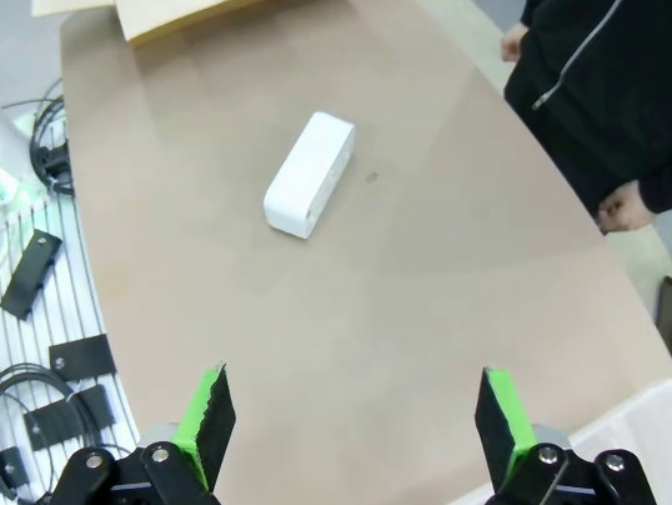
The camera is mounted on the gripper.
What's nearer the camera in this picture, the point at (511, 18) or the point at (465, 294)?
Pretty sure it's the point at (465, 294).
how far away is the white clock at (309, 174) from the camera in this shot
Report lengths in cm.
45.9 centimeters.
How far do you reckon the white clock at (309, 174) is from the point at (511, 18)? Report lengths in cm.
~206.6 centimeters
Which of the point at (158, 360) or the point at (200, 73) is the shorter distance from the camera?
Going with the point at (158, 360).
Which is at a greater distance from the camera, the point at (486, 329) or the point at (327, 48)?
It would be the point at (327, 48).
